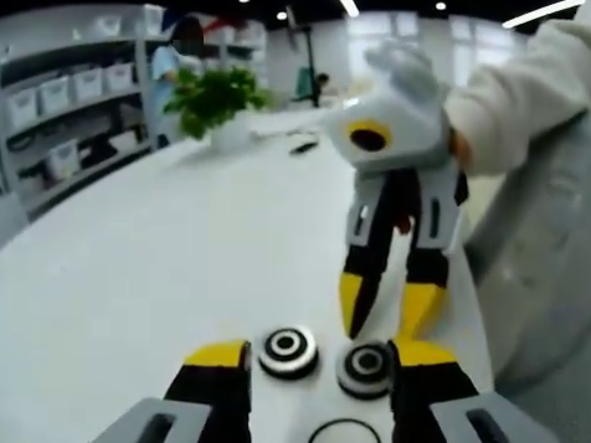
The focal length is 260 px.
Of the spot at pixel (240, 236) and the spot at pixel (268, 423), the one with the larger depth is the spot at pixel (240, 236).
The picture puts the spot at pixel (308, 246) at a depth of 12.0 inches.
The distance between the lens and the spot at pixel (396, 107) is 5.1 inches.
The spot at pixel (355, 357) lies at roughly 5.9 inches from the camera.
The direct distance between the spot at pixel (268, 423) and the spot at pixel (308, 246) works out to 8.0 inches.
